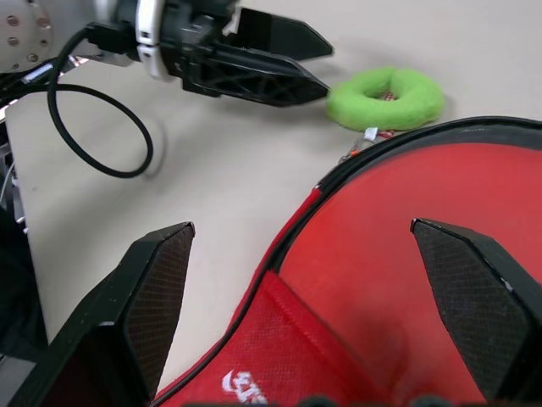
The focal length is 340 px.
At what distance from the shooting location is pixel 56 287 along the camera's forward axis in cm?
22.3

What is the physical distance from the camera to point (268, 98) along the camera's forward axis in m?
0.225

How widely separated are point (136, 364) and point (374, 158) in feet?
0.541

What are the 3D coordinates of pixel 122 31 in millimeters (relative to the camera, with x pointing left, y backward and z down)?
(93, -212, -110)

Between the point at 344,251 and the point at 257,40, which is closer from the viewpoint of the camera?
the point at 344,251

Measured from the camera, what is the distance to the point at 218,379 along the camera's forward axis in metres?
0.138

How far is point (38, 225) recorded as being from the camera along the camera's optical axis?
0.878 feet

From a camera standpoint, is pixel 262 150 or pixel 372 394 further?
pixel 262 150

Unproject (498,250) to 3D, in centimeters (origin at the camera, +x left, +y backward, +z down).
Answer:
(-5.2, -7.4, 1.1)

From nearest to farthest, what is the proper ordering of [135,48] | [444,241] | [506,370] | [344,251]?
1. [506,370]
2. [444,241]
3. [344,251]
4. [135,48]

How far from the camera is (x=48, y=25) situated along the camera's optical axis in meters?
0.213

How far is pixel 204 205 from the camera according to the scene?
0.759 feet

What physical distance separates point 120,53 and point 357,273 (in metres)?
0.210

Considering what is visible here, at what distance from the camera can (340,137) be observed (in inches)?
9.25

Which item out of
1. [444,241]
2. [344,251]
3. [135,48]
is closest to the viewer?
[444,241]

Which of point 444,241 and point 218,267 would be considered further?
point 218,267

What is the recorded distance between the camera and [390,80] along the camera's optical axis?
239mm

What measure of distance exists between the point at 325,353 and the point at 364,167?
10.5cm

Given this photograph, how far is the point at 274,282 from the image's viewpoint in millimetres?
158

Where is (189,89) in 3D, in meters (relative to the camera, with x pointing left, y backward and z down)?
(0.058, -0.248, -0.085)

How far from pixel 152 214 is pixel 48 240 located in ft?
0.291

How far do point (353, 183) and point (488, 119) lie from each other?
3.30 inches

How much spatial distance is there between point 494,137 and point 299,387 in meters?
0.166
